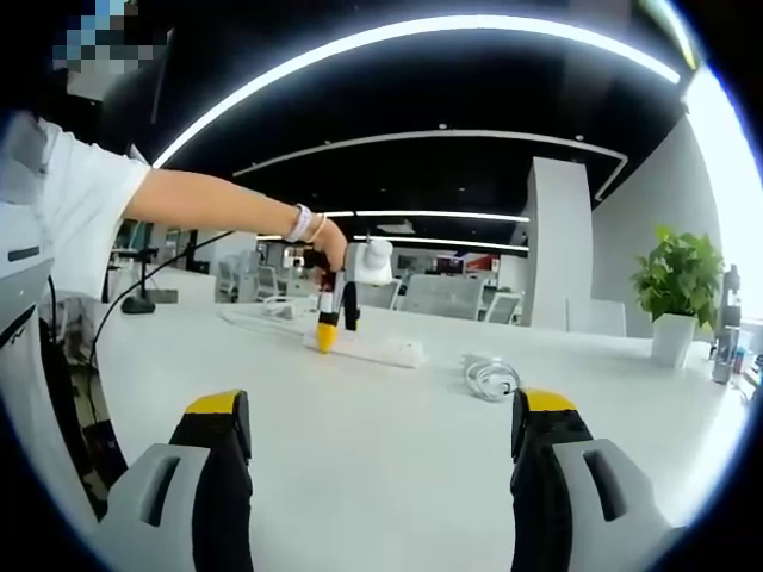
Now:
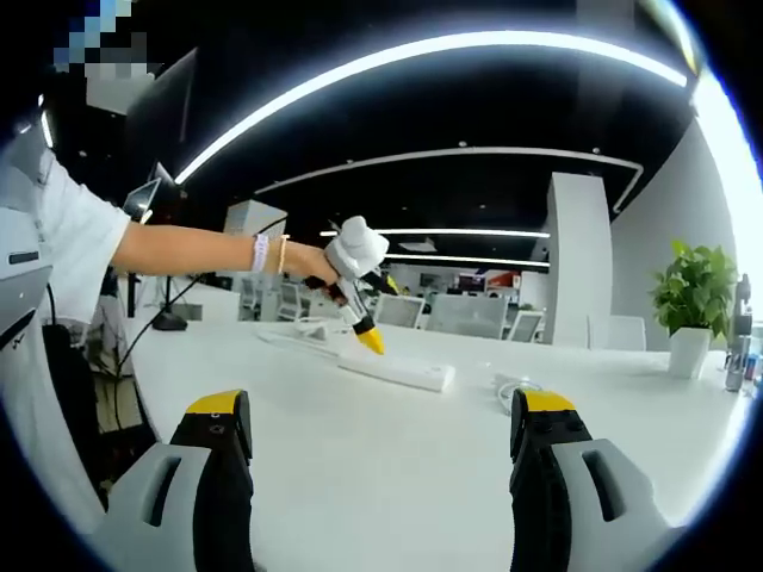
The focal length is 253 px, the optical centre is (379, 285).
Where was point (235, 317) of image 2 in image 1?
[212, 301]
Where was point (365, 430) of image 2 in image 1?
[322, 415]
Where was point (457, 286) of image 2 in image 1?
[435, 268]
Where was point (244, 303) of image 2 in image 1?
[222, 287]
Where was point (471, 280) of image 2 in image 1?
[449, 262]
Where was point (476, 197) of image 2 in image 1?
[455, 180]
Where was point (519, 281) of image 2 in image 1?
[498, 265]
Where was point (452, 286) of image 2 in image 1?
[430, 268]
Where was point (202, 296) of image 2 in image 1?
[175, 280]
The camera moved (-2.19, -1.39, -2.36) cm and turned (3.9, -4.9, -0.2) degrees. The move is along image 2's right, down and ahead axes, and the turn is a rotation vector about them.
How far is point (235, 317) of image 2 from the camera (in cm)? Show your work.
In image 1: (212, 301)
Lens distortion: too large to triangulate
Depth by eye ≈ 210.7 cm
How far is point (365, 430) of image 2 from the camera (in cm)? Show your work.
In image 1: (322, 415)
Lens distortion: too large to triangulate
Depth by eye ≈ 23.4 cm
